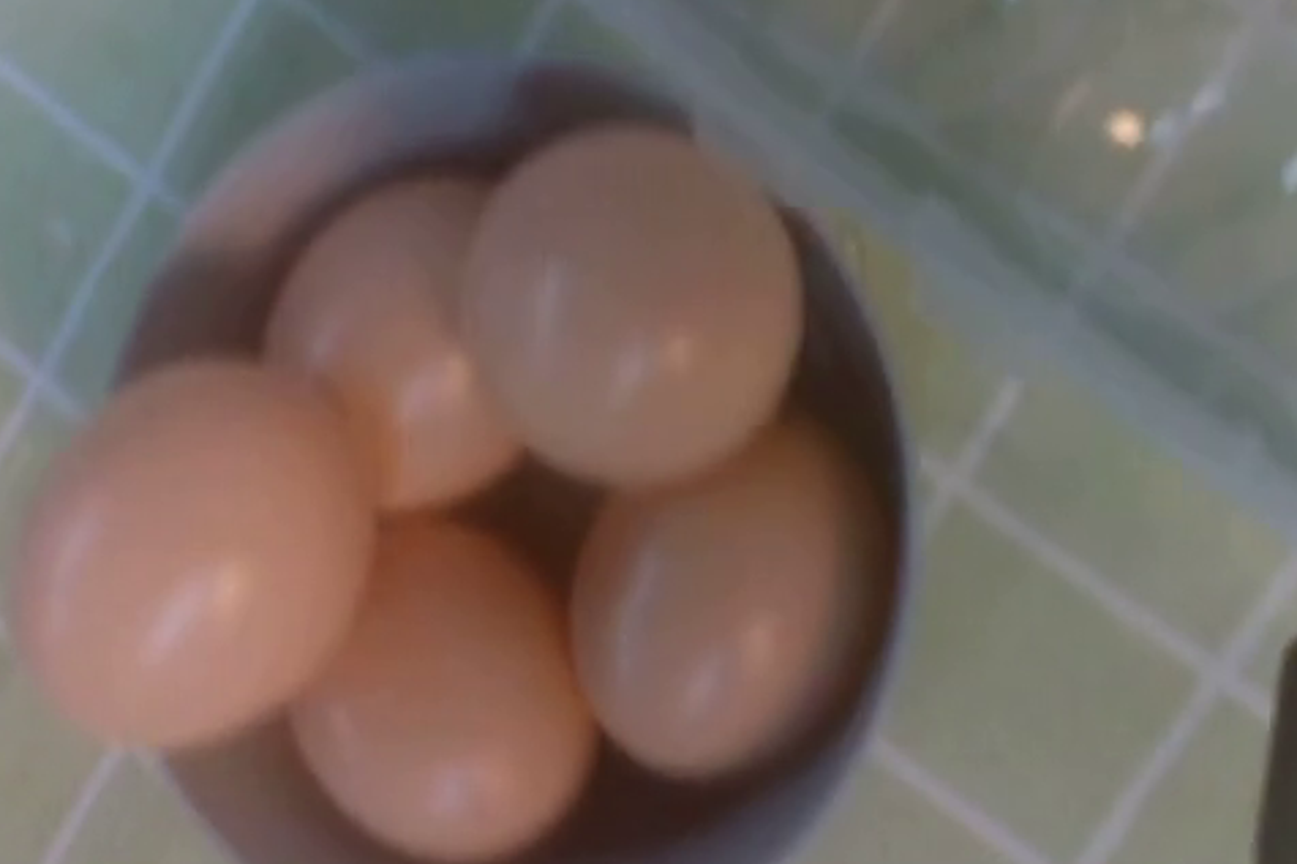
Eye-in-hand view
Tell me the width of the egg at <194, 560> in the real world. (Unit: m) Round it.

Roughly 0.05 meters.

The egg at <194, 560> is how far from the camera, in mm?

Roughly 203 millimeters.

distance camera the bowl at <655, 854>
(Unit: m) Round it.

Roughly 0.23 meters.

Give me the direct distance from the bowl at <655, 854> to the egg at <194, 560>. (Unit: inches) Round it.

Roughly 3 inches.

